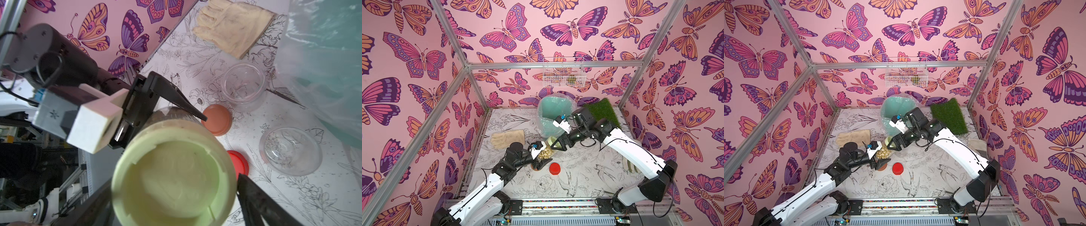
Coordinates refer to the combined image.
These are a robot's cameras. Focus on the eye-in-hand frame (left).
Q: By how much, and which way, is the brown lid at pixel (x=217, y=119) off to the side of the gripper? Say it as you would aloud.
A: Right eleven centimetres
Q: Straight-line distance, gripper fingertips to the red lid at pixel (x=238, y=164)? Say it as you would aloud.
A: Twenty-five centimetres
